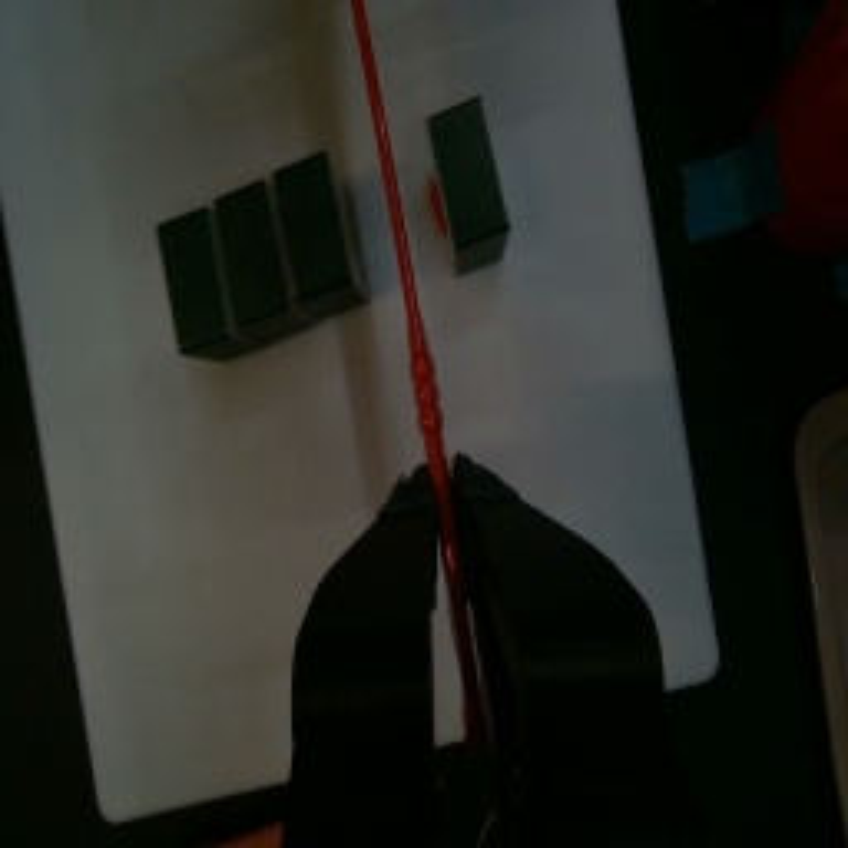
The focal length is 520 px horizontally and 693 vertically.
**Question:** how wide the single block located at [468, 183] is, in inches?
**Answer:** 0.7 inches

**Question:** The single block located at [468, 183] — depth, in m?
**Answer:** 0.170 metres

